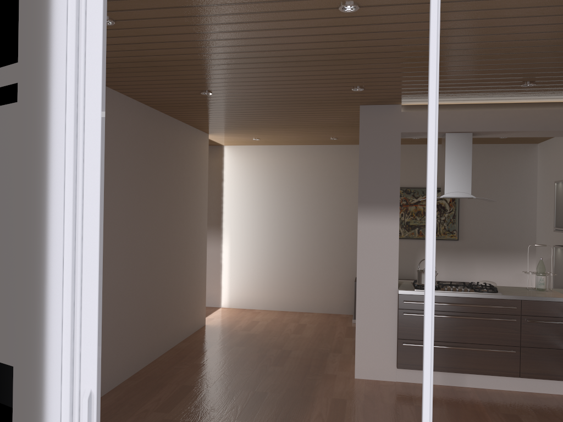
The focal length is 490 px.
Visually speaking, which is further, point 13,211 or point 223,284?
point 223,284

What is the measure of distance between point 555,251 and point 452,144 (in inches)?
82.8

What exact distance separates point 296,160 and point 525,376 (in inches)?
181

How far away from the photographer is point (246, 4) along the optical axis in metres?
2.47

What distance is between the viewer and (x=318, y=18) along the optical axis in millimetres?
2636

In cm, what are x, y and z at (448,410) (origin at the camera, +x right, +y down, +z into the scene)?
(140, 167, 408)

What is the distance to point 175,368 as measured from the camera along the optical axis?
5.01 metres

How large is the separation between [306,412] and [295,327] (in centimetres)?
285

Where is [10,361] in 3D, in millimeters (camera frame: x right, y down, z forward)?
(-894, 497, 1611)

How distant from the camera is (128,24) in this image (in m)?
2.78

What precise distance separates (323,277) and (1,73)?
6.59m

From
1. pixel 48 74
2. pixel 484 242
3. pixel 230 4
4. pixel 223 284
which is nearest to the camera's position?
pixel 48 74

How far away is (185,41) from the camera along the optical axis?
9.98 ft

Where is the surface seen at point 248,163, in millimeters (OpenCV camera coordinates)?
(-549, -785, 8045)

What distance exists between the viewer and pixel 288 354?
18.3ft

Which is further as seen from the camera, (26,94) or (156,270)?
(156,270)

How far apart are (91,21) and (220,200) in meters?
6.57

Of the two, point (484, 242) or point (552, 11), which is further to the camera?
point (484, 242)

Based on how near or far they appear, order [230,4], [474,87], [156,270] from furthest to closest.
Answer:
1. [156,270]
2. [474,87]
3. [230,4]

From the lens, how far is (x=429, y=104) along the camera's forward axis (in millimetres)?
1397

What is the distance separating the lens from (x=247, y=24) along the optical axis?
8.99 ft

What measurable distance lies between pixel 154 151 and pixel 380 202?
2.42m

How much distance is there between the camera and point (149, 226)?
5.10m
